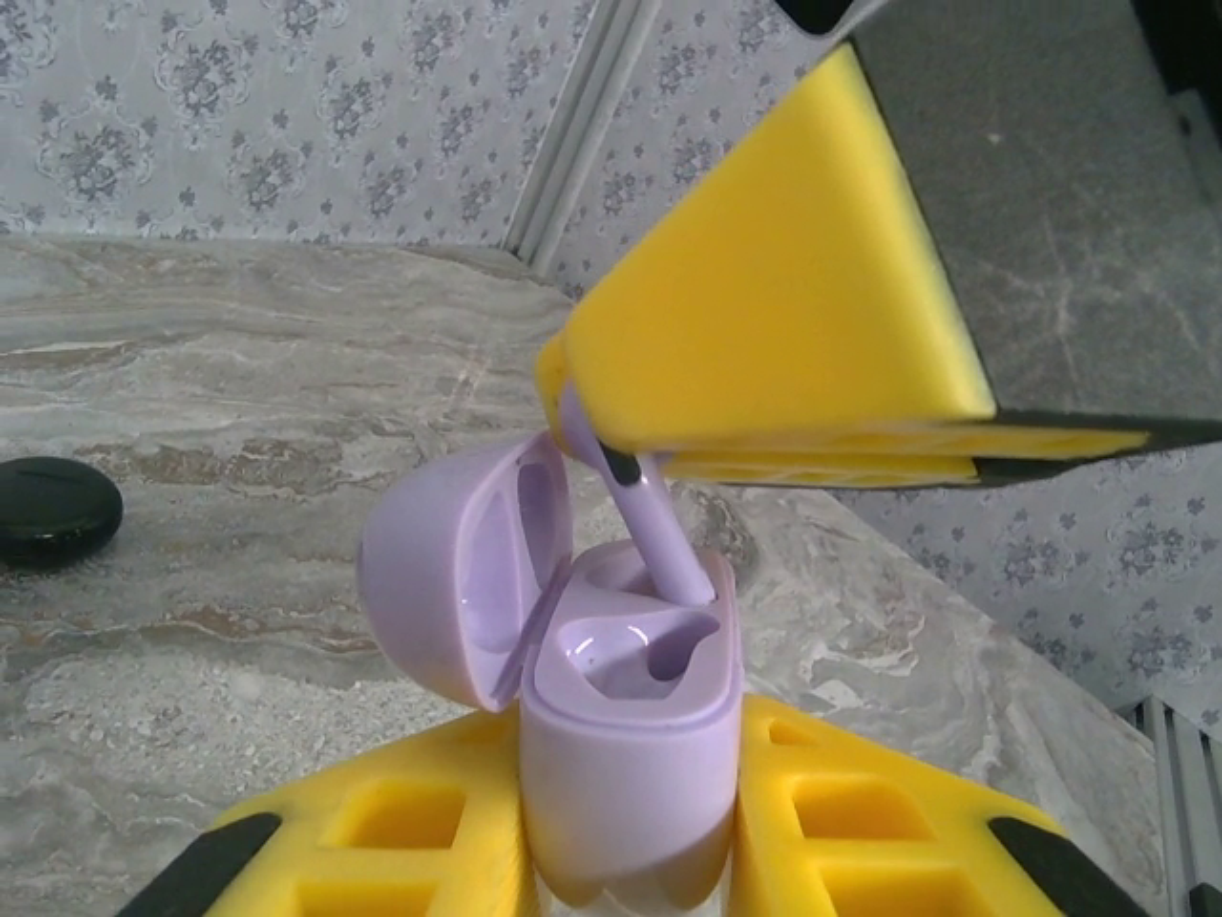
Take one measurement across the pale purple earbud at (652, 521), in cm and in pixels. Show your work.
Physical size ≈ 2.9 cm
Opposite edges: (570, 386), (704, 606)
Size in the image = √((704 − 570)² + (606 − 386)²) = 258 px
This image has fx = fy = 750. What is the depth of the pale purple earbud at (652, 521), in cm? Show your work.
Distance = focal length × physical size / size in the image = 750 × 2.9 / 258 = 8.4 cm
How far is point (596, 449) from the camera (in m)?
0.085
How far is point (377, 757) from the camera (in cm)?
7.2
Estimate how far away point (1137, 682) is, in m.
0.615
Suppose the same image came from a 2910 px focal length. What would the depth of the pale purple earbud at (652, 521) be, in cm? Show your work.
Distance = focal length × physical size / size in the image = 2910 × 2.9 / 258 = 32.7 cm
